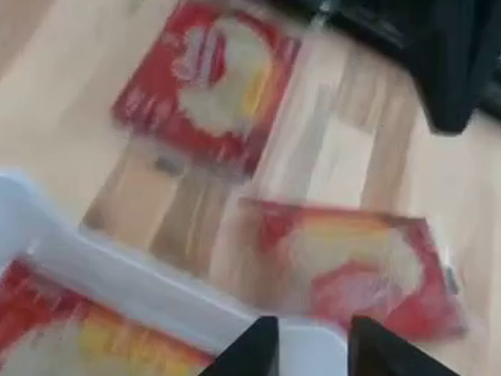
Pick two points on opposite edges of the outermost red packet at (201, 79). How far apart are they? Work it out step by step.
Physical span ~ 10.4 cm
Opposite edges: (144, 57), (276, 108)
Span in the image = sqrt((276 - 144)**2 + (108 - 57)**2) = 142 px
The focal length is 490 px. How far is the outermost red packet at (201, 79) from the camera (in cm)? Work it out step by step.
Distance from the camera = focal length * physical span / span in the image = 490 * 10.4 / 142 = 35.9 cm
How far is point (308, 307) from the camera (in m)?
0.331
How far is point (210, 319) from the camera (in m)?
0.278
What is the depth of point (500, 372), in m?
0.373
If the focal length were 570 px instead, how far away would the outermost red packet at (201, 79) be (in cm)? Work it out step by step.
Distance from the camera = focal length * physical span / span in the image = 570 * 10.4 / 142 = 41.7 cm
